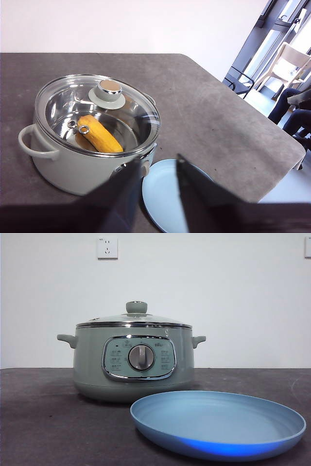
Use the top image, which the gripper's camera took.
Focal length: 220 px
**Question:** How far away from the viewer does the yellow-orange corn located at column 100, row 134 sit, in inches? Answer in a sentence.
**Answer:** Measured from the camera, the yellow-orange corn located at column 100, row 134 is 17.7 in away.

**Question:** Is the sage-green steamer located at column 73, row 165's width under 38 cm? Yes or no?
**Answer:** yes

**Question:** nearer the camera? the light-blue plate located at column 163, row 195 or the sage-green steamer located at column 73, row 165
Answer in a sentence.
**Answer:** Looking at the light-blue plate located at column 163, row 195 and the sage-green steamer located at column 73, row 165, what sits nearer the lens is the sage-green steamer.

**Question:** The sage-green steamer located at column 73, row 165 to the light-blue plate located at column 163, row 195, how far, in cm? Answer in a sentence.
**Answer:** A straight line from the sage-green steamer located at column 73, row 165 to the light-blue plate located at column 163, row 195 would be 21.4 cm long.

